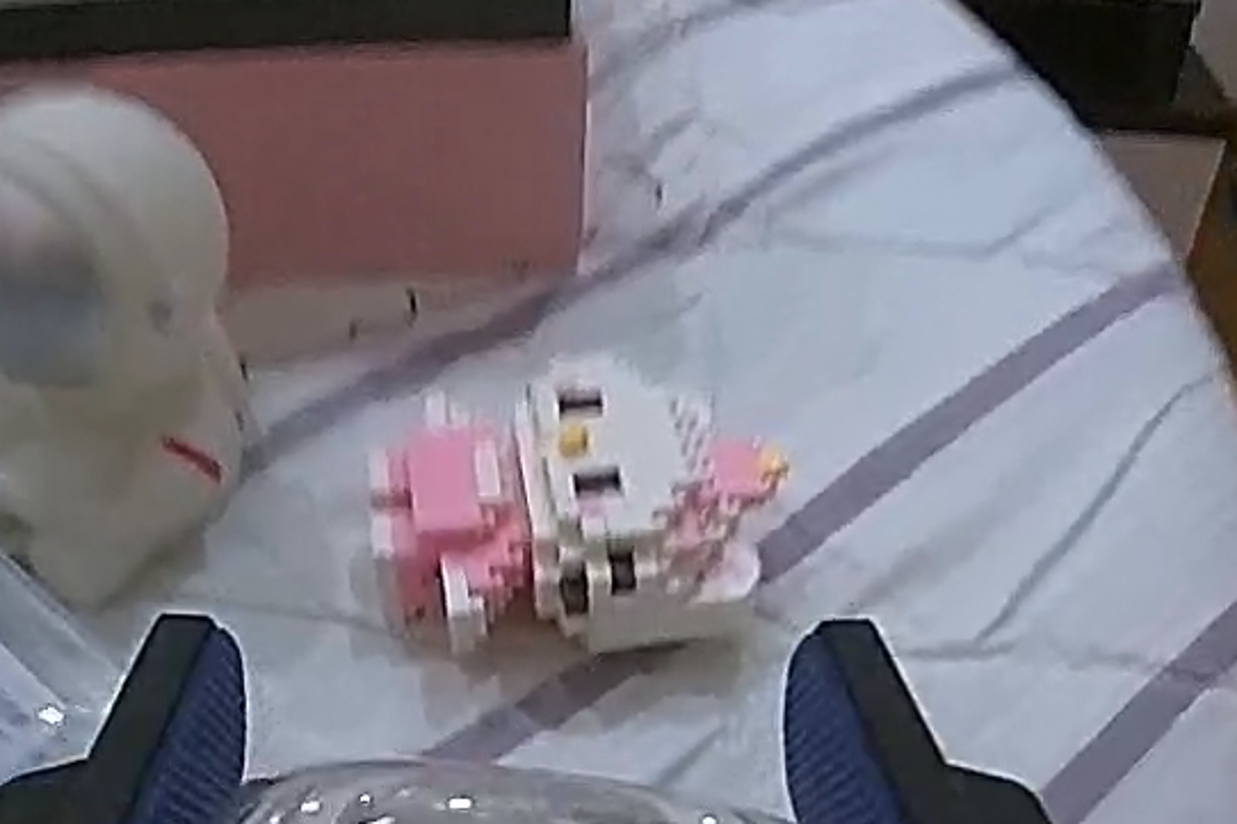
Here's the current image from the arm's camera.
Teleop here, how wide is the pink-and-white brick toy so I can set the jaws? Reply in plain English.
Answer:
About 5.6 cm across.
From the camera, how far is the pink-and-white brick toy? Reply in plain English.
Answer:
Estimated at 18.5 cm.
